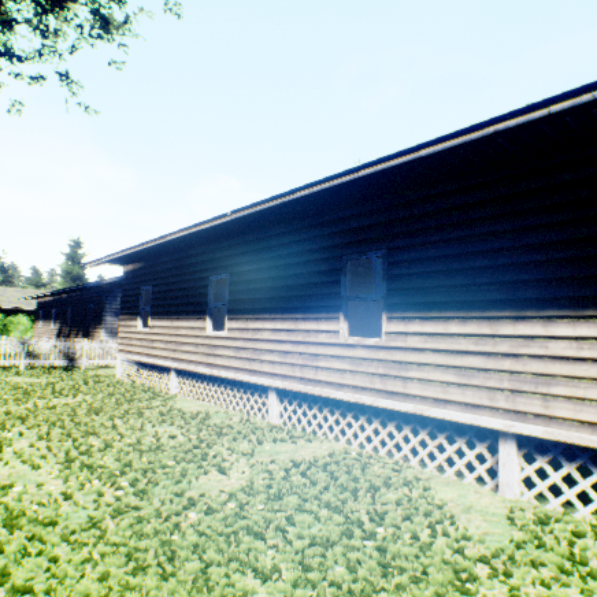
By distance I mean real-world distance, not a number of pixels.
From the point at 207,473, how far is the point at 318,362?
3.16 meters

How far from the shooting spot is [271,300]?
971 cm

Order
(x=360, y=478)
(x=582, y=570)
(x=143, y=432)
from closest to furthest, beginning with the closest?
(x=582, y=570) < (x=360, y=478) < (x=143, y=432)

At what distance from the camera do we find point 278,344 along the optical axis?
30.8ft

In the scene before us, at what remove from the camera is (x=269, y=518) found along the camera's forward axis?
4.54m

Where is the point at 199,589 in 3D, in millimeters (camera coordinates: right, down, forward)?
(-745, 2180, 3249)

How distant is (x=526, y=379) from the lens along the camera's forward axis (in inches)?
217

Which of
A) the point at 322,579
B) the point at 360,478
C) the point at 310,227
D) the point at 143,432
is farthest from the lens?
the point at 310,227

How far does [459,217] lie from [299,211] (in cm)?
328

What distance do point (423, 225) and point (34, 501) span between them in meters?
6.31

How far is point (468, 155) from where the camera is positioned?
18.9 ft

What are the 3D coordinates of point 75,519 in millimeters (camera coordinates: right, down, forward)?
(-2287, 2271, 4450)

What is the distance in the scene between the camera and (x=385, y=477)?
612 cm

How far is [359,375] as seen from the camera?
7596 mm

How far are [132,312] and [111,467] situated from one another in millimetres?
10893

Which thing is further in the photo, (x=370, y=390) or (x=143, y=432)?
(x=143, y=432)

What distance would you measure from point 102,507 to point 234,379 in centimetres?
601

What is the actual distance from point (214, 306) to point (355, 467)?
6587mm

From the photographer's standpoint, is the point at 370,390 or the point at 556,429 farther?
the point at 370,390

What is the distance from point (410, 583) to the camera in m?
3.50

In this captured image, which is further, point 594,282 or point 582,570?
point 594,282

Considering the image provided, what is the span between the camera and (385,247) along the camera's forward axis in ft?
24.3

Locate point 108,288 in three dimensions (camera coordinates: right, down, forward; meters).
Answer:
(-10.84, -0.59, 24.94)
